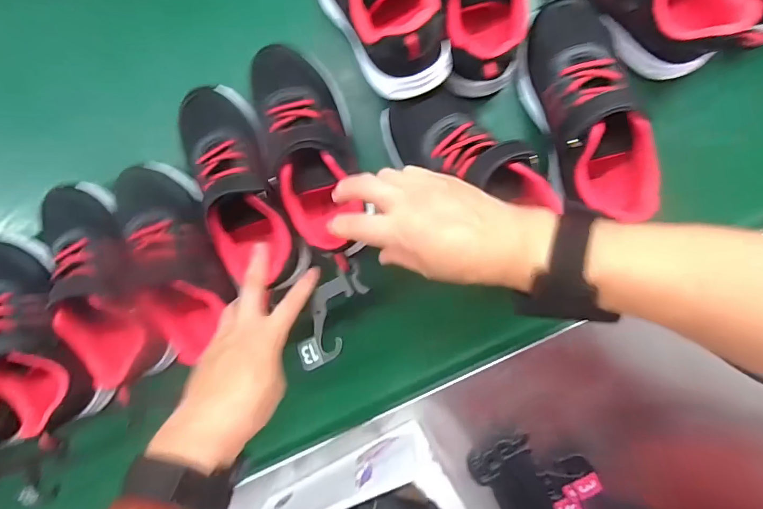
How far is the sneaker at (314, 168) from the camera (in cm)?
37.4
